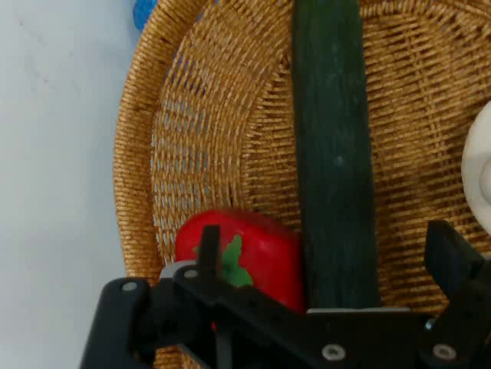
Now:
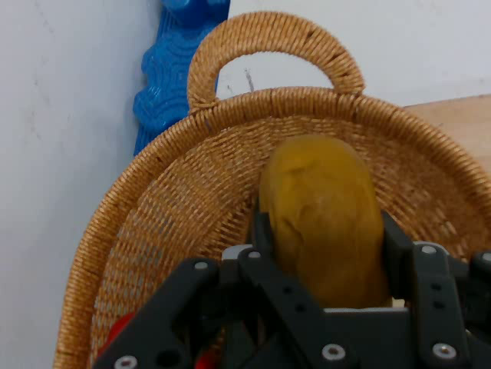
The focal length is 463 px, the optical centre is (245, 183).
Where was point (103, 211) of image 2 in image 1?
[124, 119]
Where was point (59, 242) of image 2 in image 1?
[109, 185]
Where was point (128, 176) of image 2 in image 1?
[136, 71]
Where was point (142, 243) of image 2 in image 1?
[182, 147]
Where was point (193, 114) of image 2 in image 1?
out of view
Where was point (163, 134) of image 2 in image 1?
[157, 5]
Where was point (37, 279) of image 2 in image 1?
[101, 227]
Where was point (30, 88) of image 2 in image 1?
[17, 32]
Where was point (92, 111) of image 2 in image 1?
[93, 40]
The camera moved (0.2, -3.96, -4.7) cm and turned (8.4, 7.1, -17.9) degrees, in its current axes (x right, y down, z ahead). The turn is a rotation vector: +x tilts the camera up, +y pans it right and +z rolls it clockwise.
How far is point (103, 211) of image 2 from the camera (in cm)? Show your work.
Match in image 1: (124, 119)
Lens distortion: small
With the camera's turn undone = (124, 119) rotated by (-8.4, -7.1, 17.9) degrees = (80, 141)
Shift in y = 141 - 211 = -70 px
Pixels from centre = 141 - 183 = -42 px
Depth = (focal length × move down - pixels from centre × move ahead) / shift = (463 × (-3.96) - (-42) × (-4.7)) / (-70) = (-1833.48 - 197.4) / (-70) = -2030.88 / (-70) = 29.0 cm
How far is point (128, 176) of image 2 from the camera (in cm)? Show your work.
Match in image 1: (136, 71)
Lens distortion: small
With the camera's turn undone = (136, 71) rotated by (-8.4, -7.1, 17.9) degrees = (108, 101)
Shift in y = 101 - 176 = -75 px
Pixels from centre = 101 - 183 = -82 px
Depth = (focal length × move down - pixels from centre × move ahead) / shift = (463 × (-3.96) - (-82) × (-4.7)) / (-75) = (-1833.48 - 385.4) / (-75) = -2218.88 / (-75) = 29.6 cm
